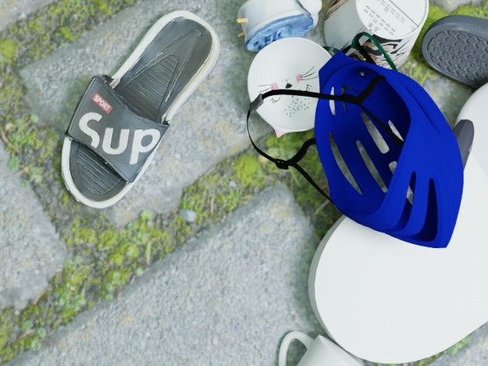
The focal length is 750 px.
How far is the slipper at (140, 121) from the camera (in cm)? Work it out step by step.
Edges: (194, 13), (74, 197)
Actual size across the view ~ 26.1 cm
Size in the image = sqrt((194 - 74)**2 + (197 - 13)**2) = 220 px
Distance = focal length * actual size / size in the image = 750 * 26.1 / 220 = 89.0 cm
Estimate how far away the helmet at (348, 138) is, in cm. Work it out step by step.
Edges: (339, 51), (444, 247)
Actual size across the view ~ 23.6 cm
Size in the image = sqrt((444 - 339)**2 + (247 - 51)**2) = 222 px
Distance = focal length * actual size / size in the image = 750 * 23.6 / 222 = 79.7 cm
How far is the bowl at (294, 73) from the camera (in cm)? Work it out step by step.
Edges: (290, 37), (289, 132)
Actual size across the view ~ 11.7 cm
Size in the image = sqrt((290 - 289)**2 + (132 - 37)**2) = 95 px
Distance = focal length * actual size / size in the image = 750 * 11.7 / 95 = 92.4 cm
